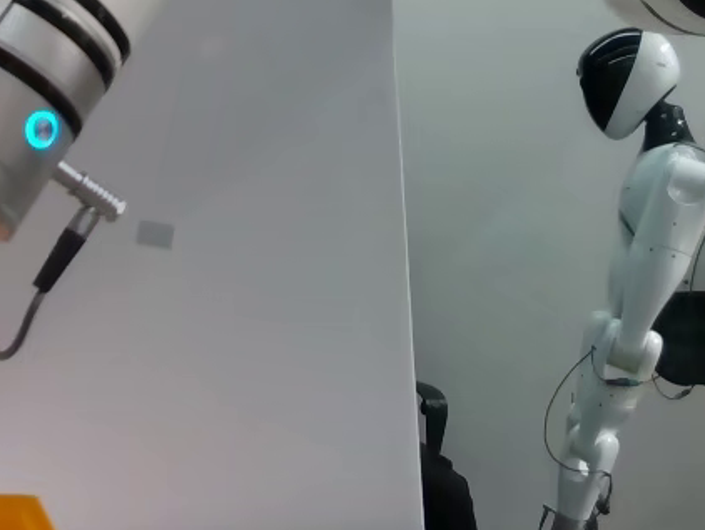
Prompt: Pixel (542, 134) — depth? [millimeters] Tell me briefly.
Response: Maybe 2604 mm.

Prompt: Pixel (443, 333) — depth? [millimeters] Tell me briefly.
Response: Maybe 2623 mm.

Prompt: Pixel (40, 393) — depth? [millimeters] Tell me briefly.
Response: Maybe 827 mm.

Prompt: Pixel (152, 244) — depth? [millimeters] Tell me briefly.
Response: Maybe 817 mm.

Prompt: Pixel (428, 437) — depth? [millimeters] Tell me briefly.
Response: Maybe 2473 mm.

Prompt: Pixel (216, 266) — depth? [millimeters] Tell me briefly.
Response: Maybe 811 mm.

